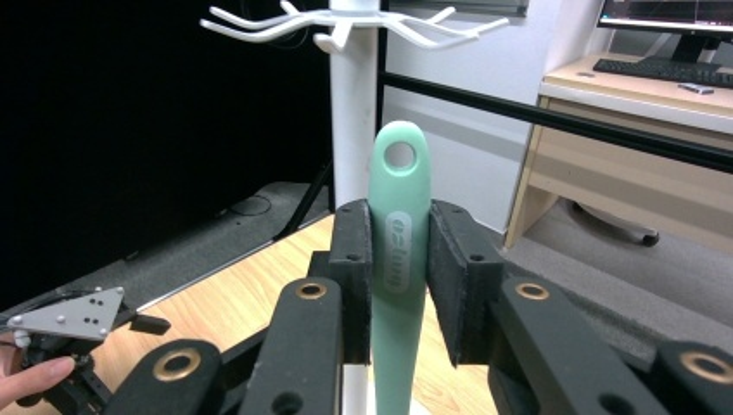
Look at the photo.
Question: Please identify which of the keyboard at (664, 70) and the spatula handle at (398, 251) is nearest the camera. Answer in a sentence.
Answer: Pretty sure it's the spatula handle.

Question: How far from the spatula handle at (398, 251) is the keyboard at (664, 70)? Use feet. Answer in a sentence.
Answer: They're about 5.2 feet apart.

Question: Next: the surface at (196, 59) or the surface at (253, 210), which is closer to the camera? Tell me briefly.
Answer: The surface at (196, 59), I think.

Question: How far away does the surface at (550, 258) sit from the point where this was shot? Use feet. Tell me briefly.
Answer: Around 5.2 feet.

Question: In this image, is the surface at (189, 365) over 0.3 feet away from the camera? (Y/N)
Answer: N

